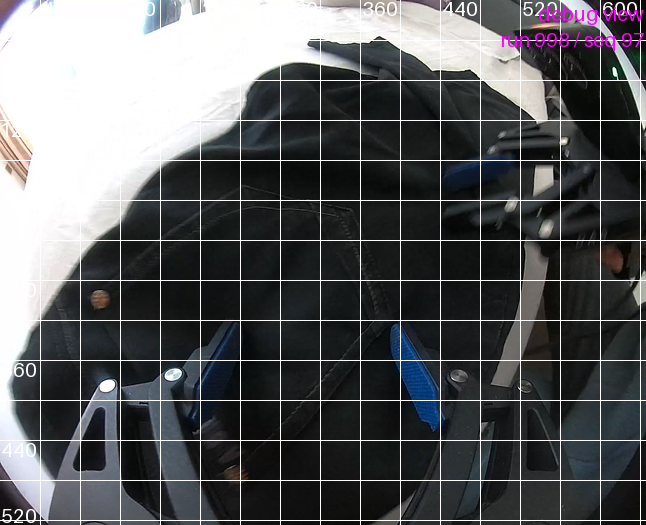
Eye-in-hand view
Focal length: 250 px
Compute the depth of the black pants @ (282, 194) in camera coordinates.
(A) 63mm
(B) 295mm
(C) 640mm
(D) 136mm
(D) 136mm
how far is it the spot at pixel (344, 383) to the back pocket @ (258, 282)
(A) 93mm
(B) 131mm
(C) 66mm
(C) 66mm
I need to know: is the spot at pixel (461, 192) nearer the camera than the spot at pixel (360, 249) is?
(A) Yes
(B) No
(B) No
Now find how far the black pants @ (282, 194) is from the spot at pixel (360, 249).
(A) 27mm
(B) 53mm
(B) 53mm
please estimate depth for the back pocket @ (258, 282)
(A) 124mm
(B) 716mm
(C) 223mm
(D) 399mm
(A) 124mm
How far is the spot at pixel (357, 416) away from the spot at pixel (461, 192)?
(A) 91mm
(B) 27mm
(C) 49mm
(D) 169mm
(D) 169mm
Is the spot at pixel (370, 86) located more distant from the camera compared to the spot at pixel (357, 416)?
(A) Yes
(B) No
(A) Yes
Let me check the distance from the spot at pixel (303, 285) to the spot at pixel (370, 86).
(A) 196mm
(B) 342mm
(A) 196mm
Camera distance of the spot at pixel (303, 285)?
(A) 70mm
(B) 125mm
(B) 125mm
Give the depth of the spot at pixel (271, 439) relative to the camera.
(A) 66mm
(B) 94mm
(B) 94mm
